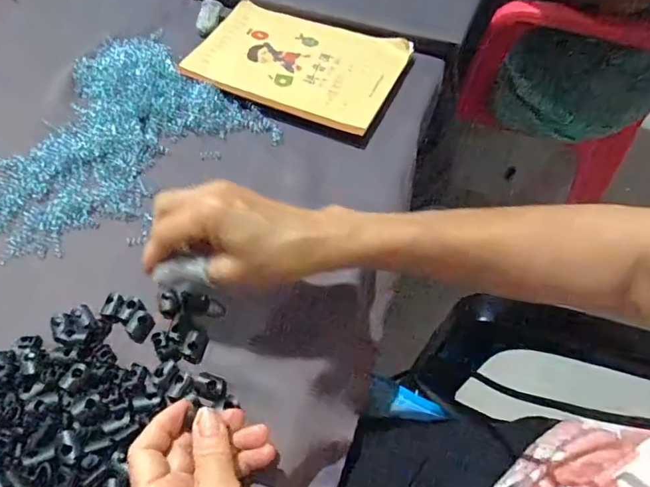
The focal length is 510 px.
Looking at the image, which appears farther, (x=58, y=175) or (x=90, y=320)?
(x=58, y=175)

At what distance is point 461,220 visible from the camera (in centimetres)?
35.0

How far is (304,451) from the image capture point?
0.368 metres

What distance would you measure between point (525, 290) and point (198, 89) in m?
0.353

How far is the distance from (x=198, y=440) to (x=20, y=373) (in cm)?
15.3

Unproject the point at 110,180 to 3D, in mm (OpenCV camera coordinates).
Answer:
(-196, -57, 453)

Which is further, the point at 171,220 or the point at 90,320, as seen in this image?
the point at 90,320

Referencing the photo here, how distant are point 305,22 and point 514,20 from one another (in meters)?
0.275

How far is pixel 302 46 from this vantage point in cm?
55.8

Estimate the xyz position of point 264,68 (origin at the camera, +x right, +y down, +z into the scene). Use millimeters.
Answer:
(-65, -183, 536)

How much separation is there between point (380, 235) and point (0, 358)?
279mm

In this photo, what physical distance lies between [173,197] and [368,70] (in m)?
0.286

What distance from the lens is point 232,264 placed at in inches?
12.39

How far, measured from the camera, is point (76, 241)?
42.0 cm

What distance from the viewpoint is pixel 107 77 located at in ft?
1.651

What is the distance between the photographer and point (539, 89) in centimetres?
75.6

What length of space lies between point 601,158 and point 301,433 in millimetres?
659

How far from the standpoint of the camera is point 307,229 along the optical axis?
32.1 cm

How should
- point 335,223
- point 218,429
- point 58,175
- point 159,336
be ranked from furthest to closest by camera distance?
point 58,175 → point 159,336 → point 335,223 → point 218,429

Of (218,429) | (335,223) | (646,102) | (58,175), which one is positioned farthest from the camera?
(646,102)

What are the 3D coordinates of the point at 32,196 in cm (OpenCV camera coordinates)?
(-26.2, -4.2, 43.8)

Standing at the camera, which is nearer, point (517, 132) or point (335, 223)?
point (335, 223)

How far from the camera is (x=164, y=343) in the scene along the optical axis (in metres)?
0.367
